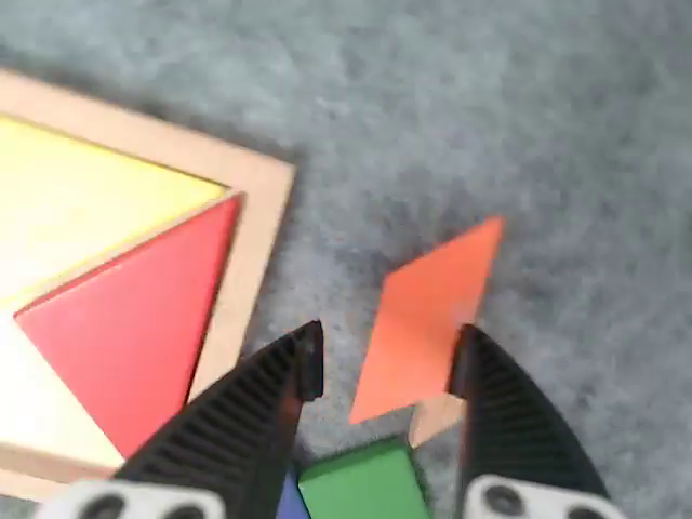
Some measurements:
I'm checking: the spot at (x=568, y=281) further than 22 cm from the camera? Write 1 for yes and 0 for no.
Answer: 0
